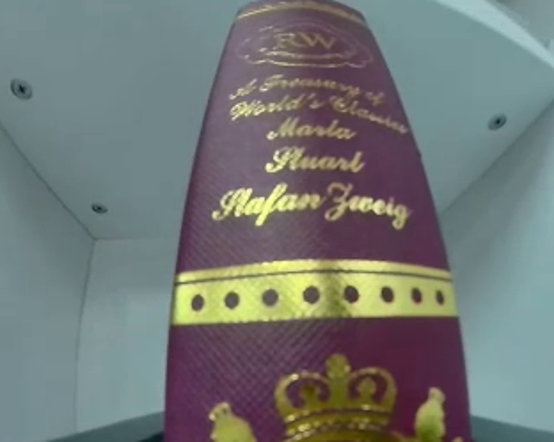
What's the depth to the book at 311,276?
6.4 cm
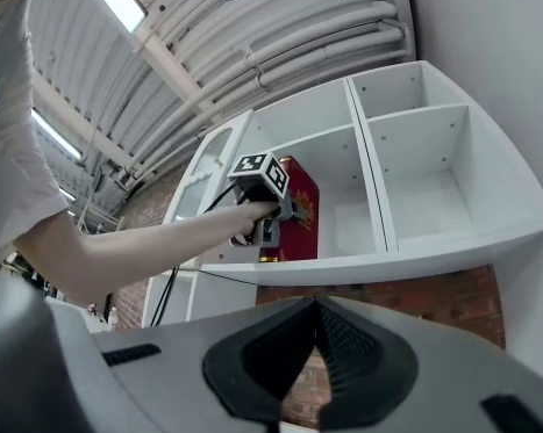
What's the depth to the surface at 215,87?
119.4 cm
